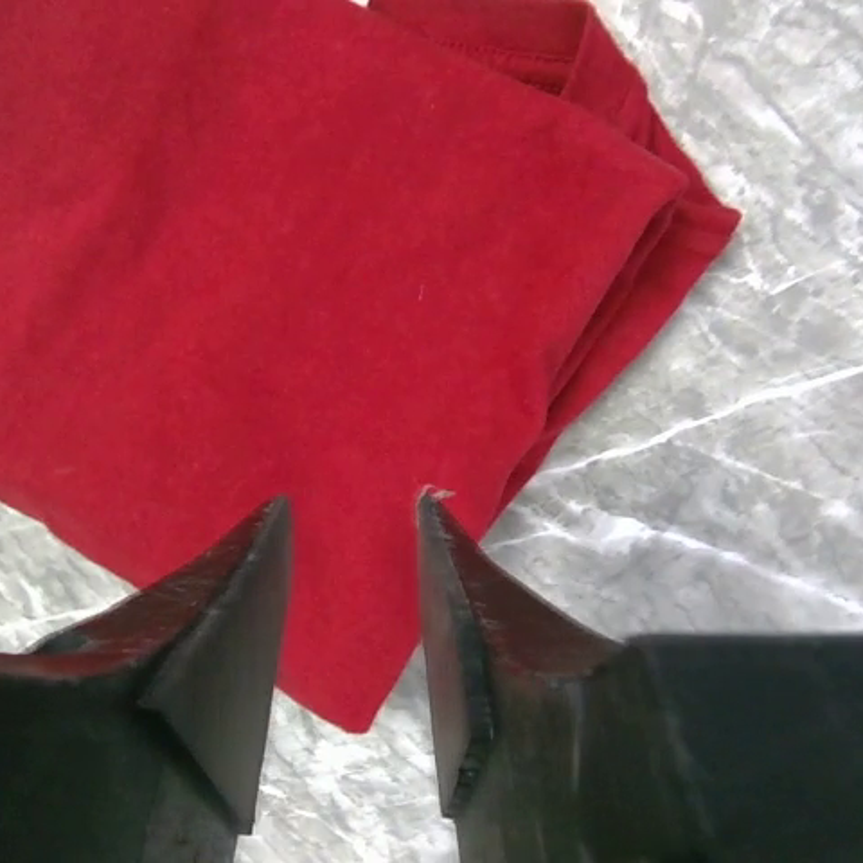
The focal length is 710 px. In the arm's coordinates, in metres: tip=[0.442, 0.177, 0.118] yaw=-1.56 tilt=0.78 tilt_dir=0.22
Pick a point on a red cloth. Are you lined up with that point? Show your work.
Red cloth: at (157, 265)
Spot straight below the gripper: (414, 456)
Error right in the picture: about -0.088 m
Error up in the picture: about 0.062 m
Picture right, in the arm's axes = (cos(yaw), sin(yaw)) = (cos(-1.56), sin(-1.56)) = (0.011, -1.000)
Picture up, in the arm's axes = (-sin(yaw), cos(yaw)) = (1.000, 0.011)
Move = error right * picture right + error up * picture up = -0.088 * (0.011, -1.000) + 0.062 * (1.000, 0.011) = (0.061, 0.089) m
Target = tip + move = (0.442, 0.177) + (0.061, 0.089) = (0.503, 0.266) m
Length of the move = sqrt(0.061^2 + 0.089^2) = 0.108 m
Lined up (within 0.02 m)? 0.108 >= 0.02, so no
